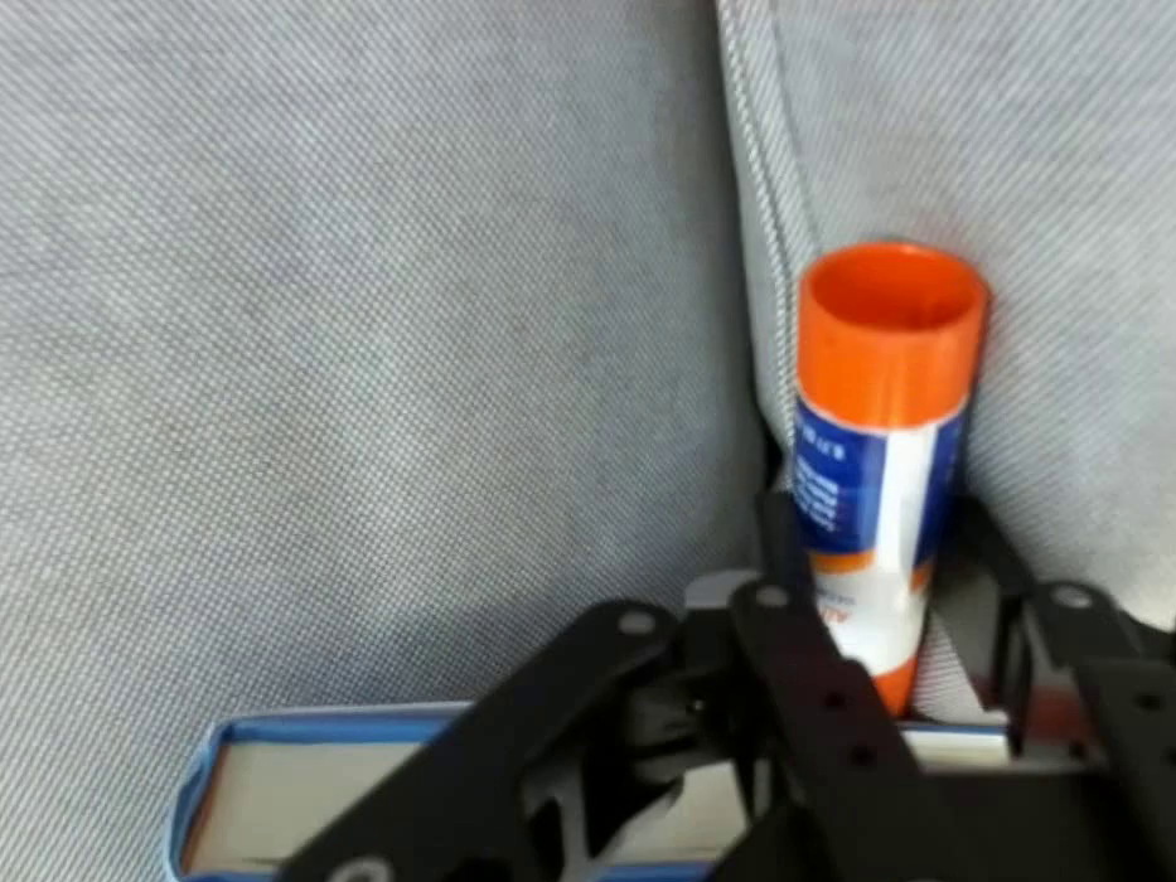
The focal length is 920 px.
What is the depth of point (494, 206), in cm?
16.4
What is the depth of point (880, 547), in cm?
14.9
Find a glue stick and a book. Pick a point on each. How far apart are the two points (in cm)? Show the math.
Glue stick: at (884, 480), depth ≈ 14.1 cm
Book: at (298, 795), depth ≈ 14.5 cm
Gap across the image ≈ 10.4 cm
Depth gap = 14.5 − 14.1 = 0.4 cm
Total distance = √(gap across the image² + depth gap²) = √(10.4² + 0.4²) = 10.4 cm
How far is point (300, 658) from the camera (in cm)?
17.4
